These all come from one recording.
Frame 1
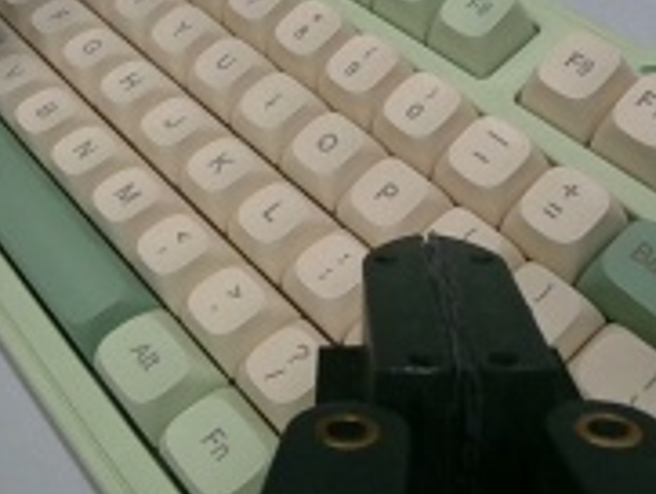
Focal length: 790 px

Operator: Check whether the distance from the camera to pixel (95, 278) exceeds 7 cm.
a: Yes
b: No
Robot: a
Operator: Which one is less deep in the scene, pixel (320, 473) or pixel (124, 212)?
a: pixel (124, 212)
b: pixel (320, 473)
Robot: b
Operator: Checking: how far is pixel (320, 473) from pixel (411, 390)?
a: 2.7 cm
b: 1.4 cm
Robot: b
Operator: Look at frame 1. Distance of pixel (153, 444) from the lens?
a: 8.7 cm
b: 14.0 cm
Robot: b
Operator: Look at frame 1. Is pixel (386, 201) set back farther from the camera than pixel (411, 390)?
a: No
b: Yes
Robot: b
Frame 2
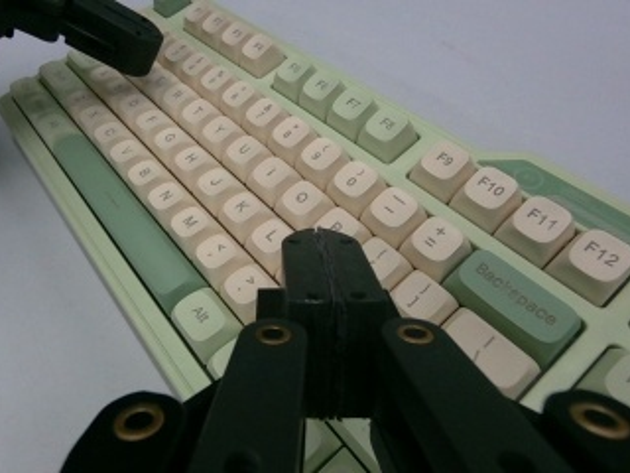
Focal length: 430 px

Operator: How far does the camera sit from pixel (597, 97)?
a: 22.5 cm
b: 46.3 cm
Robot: a
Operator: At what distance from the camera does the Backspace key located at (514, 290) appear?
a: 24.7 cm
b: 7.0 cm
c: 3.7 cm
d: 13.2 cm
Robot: d
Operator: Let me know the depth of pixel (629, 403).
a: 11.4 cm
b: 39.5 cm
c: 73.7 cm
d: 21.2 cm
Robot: a
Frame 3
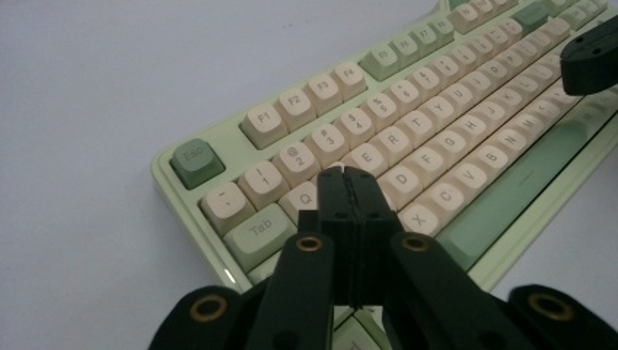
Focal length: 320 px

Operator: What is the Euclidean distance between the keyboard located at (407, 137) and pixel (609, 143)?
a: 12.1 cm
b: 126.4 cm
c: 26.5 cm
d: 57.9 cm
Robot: a
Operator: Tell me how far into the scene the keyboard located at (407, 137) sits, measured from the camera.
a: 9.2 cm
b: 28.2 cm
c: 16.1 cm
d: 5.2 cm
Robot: c
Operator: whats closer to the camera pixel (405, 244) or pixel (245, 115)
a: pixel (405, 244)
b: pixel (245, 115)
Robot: a
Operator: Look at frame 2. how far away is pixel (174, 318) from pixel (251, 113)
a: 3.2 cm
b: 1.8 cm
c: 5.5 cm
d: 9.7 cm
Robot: d
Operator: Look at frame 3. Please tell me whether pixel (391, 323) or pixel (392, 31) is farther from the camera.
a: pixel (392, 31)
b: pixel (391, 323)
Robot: a
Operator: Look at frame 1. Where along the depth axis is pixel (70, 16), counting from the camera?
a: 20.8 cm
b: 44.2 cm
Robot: a
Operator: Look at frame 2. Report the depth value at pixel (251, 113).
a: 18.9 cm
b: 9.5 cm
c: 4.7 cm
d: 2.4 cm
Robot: a
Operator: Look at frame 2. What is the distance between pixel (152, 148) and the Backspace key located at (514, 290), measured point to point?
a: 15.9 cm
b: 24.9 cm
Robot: a
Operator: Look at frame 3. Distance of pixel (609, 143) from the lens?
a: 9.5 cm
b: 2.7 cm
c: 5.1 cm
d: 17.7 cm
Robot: d
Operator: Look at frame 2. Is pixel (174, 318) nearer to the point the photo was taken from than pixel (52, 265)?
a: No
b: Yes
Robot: b
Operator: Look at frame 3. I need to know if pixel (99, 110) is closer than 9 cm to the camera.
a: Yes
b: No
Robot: b
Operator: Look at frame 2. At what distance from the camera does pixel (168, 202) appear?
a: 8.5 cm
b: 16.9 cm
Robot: b
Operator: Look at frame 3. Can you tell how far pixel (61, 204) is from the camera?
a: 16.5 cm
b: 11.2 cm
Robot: a
